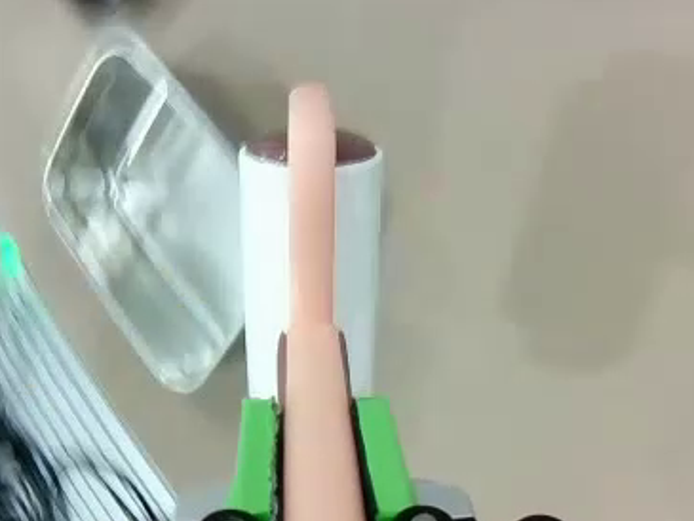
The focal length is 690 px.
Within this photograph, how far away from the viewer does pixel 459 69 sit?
0.329 meters

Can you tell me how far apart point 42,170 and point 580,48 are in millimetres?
417

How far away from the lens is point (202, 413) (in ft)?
1.440

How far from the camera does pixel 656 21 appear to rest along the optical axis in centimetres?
27.6

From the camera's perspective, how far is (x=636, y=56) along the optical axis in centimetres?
28.3

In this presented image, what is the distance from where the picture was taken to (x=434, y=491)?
124 millimetres

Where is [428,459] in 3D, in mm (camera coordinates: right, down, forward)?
(44, 105, 353)

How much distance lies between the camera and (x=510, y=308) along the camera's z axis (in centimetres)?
32.5

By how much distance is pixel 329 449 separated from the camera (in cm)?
13.0

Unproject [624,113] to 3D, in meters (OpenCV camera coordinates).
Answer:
(0.125, -0.066, 0.289)

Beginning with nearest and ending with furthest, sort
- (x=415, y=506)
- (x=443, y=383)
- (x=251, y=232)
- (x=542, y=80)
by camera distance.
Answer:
(x=415, y=506) < (x=251, y=232) < (x=542, y=80) < (x=443, y=383)

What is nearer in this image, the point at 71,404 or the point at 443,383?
the point at 443,383

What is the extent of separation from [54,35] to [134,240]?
201mm

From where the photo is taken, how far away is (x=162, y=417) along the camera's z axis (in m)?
0.460

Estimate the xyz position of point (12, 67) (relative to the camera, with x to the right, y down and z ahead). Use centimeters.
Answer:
(-29.0, -17.0, 53.6)

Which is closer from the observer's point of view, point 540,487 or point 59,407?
point 540,487

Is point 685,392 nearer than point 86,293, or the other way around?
point 685,392

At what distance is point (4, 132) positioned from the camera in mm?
546

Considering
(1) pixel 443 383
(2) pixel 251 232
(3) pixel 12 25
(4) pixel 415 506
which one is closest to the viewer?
(4) pixel 415 506

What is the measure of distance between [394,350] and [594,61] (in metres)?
0.177

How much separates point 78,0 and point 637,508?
0.486 m

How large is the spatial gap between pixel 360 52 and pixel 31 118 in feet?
1.036

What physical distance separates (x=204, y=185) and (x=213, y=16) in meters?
0.108
